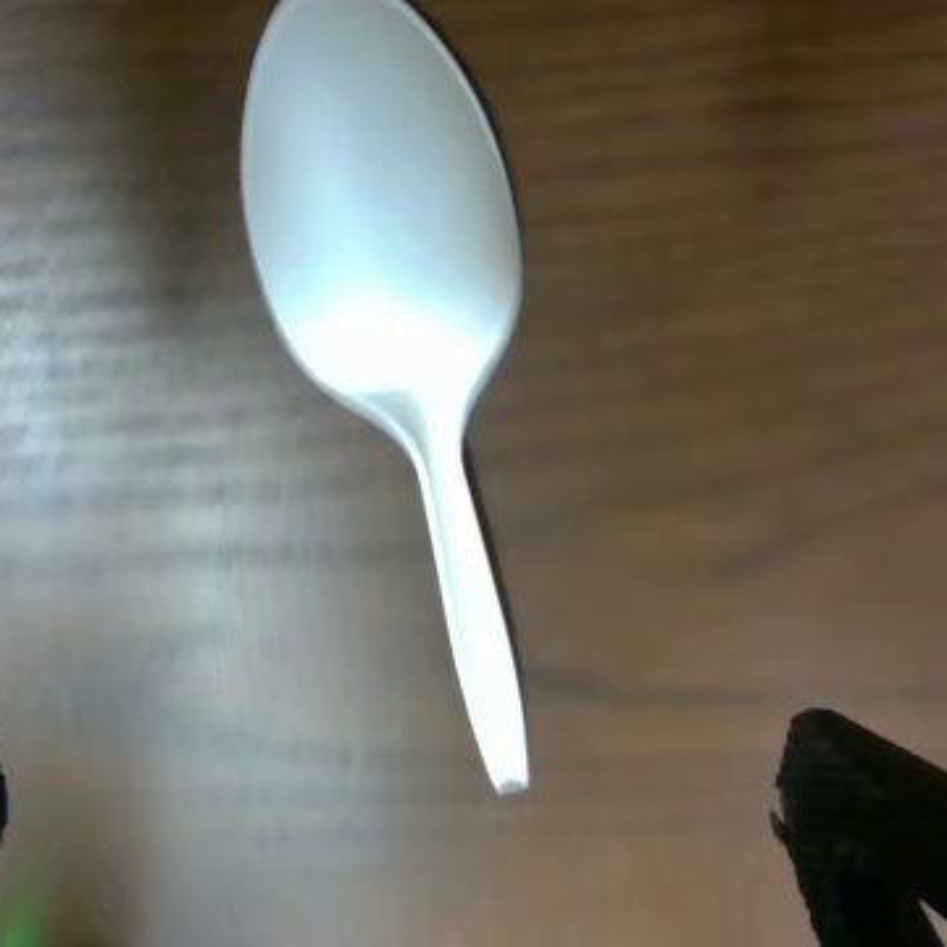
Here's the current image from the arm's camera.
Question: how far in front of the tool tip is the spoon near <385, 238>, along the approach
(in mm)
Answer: 52 mm forward.

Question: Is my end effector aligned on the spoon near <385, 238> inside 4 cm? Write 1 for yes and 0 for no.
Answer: 0

